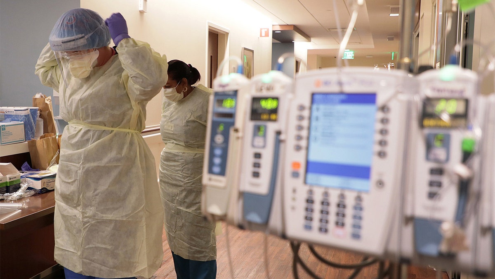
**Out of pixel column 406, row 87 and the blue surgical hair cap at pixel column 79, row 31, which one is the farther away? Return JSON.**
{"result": "blue surgical hair cap at pixel column 79, row 31"}

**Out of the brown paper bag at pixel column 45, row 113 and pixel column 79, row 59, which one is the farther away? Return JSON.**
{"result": "brown paper bag at pixel column 45, row 113"}

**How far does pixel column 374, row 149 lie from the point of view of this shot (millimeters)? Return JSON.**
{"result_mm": 1592}

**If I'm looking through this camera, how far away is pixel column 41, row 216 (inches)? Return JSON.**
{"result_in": 111.9}

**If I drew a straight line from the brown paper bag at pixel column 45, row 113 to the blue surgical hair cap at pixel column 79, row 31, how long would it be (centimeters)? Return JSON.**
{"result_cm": 125.7}

